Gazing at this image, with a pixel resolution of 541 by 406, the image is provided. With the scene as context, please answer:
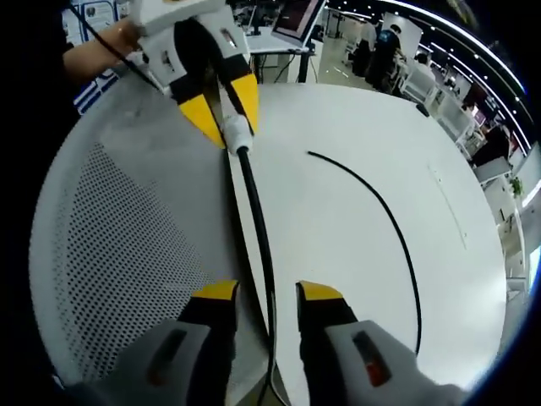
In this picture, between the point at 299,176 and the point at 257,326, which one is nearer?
the point at 257,326

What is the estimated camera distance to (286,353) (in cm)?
18.3

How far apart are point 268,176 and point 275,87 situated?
1.309 feet

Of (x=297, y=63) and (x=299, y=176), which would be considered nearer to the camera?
(x=299, y=176)

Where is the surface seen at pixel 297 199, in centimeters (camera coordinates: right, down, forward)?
(4.7, -1.1, 30.5)

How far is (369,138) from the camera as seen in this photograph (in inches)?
16.29

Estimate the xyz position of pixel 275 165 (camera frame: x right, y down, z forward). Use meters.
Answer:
(0.010, -0.078, 0.339)

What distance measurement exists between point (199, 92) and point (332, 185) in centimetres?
28.1

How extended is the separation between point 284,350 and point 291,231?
7.21 inches

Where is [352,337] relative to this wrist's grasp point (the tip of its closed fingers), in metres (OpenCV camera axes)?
(0.027, -0.013, -0.078)

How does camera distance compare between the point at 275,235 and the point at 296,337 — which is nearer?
the point at 296,337

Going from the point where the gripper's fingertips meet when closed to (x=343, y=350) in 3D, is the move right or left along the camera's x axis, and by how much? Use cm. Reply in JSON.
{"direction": "right", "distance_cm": 2.1}

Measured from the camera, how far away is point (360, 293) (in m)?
0.229

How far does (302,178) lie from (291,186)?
0.093ft

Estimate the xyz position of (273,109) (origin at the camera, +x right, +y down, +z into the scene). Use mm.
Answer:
(10, -263, 440)

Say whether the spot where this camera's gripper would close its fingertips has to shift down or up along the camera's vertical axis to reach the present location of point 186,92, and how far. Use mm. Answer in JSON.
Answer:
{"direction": "up", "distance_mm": 146}

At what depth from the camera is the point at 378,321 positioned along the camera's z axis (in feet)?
0.667

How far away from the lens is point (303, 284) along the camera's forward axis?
0.101 metres

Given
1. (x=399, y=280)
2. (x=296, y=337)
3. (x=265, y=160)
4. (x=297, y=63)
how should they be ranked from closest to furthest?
(x=296, y=337)
(x=399, y=280)
(x=265, y=160)
(x=297, y=63)

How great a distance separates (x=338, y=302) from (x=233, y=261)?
0.197 metres

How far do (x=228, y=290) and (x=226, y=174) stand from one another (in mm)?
286

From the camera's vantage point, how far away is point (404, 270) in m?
0.246

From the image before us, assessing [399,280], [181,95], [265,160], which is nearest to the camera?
[181,95]

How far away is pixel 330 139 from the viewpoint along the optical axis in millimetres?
391

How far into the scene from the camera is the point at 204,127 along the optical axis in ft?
0.383

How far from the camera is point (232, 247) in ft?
0.862

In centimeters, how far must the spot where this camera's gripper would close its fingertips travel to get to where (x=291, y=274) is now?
12.6
